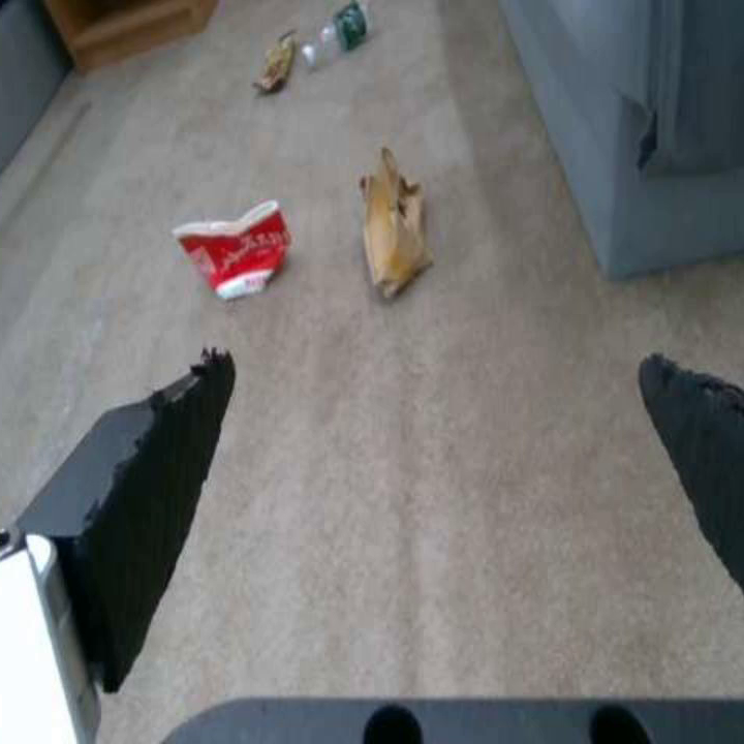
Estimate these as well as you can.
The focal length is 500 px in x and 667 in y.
From the camera, how far is the red-and-white carton? Use inches. About 28.0 in.
How long is the red-and-white carton, as best you can tell? Use inches. About 5.8 in.
Find the depth of the tan scrap. Use inches. About 25.6 in.
